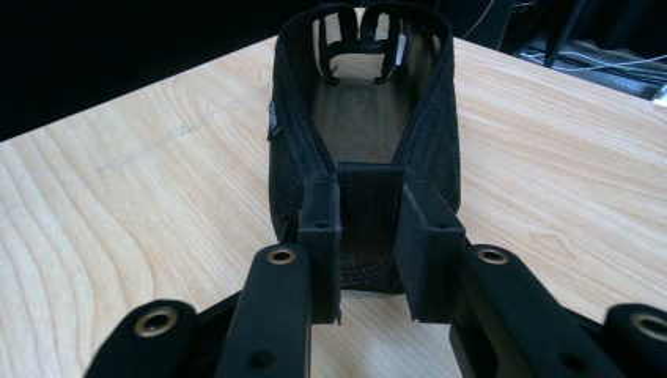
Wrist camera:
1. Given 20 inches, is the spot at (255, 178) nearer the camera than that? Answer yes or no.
Yes
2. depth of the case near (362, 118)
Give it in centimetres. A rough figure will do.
About 25 centimetres
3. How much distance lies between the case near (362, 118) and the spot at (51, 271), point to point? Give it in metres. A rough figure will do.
About 0.20 metres
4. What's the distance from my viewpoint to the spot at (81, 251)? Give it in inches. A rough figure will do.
About 7 inches
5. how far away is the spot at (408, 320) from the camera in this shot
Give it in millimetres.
About 150 millimetres
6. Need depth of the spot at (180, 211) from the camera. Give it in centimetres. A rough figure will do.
About 19 centimetres
